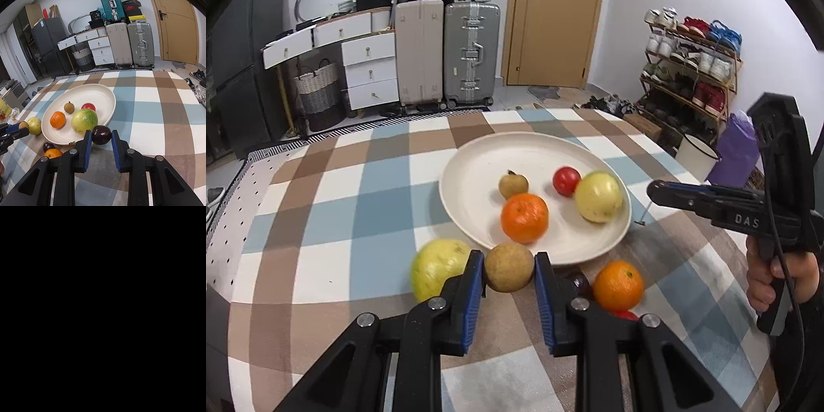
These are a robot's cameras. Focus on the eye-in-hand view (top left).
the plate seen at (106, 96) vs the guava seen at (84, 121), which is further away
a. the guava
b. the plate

b

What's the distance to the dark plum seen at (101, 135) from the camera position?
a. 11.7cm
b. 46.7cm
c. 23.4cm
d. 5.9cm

a

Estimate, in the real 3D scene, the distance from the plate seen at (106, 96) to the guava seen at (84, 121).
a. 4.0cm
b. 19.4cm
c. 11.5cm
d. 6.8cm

c

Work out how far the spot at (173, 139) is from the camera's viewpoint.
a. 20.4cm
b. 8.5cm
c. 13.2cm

c

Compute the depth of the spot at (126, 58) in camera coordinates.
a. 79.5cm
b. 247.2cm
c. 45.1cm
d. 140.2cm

d

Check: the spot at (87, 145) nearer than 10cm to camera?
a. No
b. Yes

b

